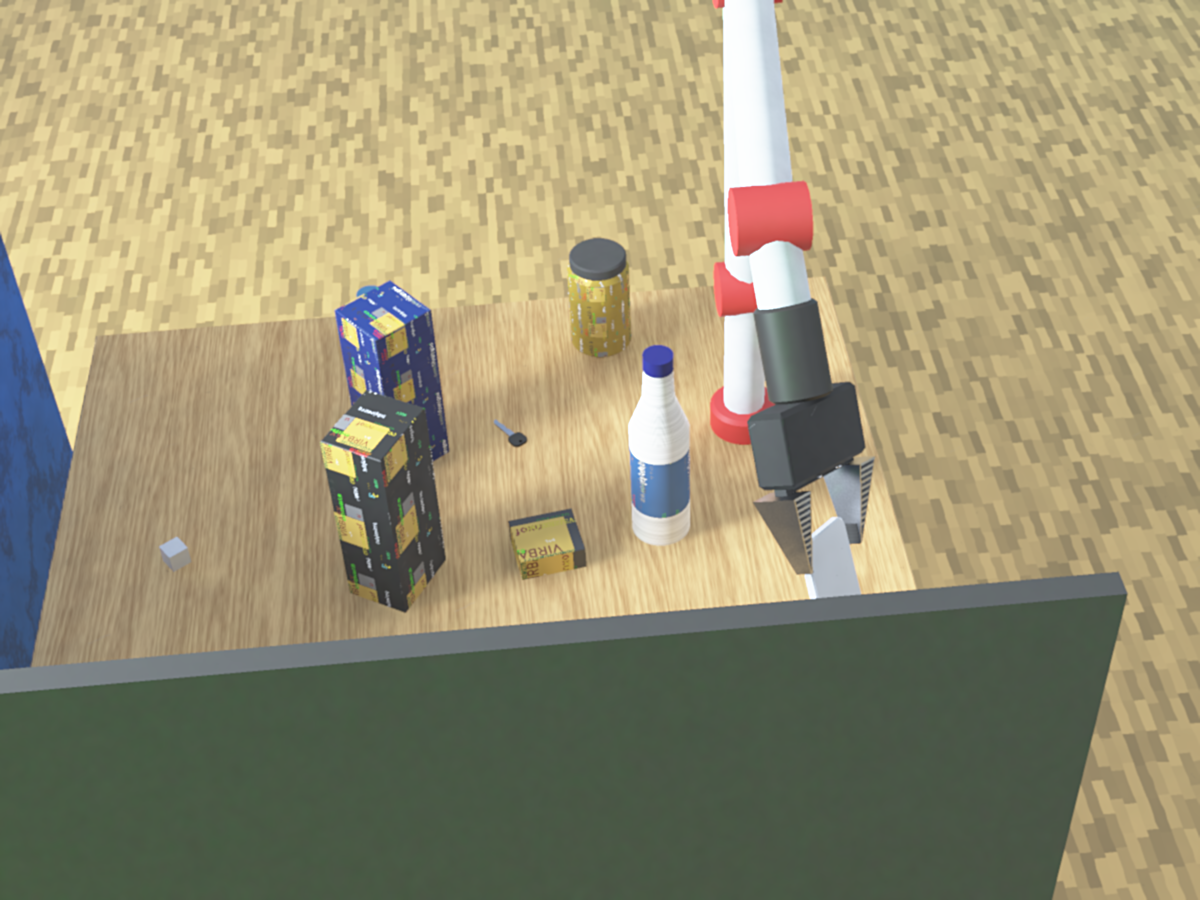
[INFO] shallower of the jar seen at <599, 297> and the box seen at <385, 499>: The box.
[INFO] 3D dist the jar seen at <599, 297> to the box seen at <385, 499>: 0.44 m.
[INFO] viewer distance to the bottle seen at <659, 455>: 1.73 m.
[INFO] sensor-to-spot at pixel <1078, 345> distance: 3.27 m.
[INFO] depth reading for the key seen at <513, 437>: 1.94 m.
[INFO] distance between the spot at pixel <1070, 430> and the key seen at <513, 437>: 1.48 m.
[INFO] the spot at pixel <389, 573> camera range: 1.73 m.
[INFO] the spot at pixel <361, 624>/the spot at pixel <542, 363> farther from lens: The spot at pixel <542, 363>.
